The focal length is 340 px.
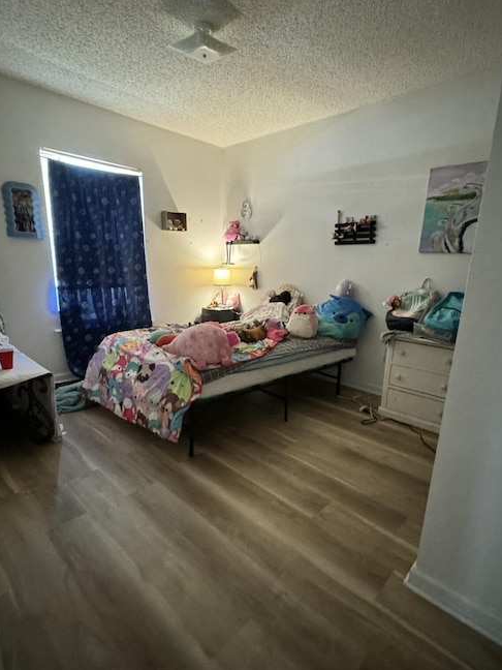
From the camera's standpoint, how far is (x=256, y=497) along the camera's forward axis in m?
1.80

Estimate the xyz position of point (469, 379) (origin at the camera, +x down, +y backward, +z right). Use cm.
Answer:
(15, -109, 72)

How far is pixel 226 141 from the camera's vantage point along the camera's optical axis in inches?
171

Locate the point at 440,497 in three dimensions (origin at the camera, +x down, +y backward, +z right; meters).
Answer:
(0.60, -1.20, 0.70)

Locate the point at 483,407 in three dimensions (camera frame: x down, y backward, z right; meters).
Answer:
(0.24, -1.08, 0.76)

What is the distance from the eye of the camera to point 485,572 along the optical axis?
111cm

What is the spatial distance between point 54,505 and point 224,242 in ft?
12.3

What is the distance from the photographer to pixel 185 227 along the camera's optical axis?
4.30 metres

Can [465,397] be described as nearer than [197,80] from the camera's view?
Yes

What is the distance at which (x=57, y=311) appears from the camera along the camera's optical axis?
135 inches

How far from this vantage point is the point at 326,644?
109cm

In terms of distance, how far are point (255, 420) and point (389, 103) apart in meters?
3.00

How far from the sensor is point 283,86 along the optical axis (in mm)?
2926

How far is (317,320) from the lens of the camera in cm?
323

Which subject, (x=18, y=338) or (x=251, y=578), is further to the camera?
(x=18, y=338)

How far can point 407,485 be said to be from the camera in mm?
1901

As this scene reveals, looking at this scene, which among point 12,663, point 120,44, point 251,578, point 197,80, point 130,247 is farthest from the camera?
point 130,247

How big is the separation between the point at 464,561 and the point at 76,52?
3678 millimetres

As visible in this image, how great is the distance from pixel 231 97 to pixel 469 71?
1.89 meters

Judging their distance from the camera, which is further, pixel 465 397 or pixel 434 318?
pixel 434 318

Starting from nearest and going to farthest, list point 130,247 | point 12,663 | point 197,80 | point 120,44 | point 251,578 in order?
1. point 12,663
2. point 251,578
3. point 120,44
4. point 197,80
5. point 130,247

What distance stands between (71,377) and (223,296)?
2106 millimetres

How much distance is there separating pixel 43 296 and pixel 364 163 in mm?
3298
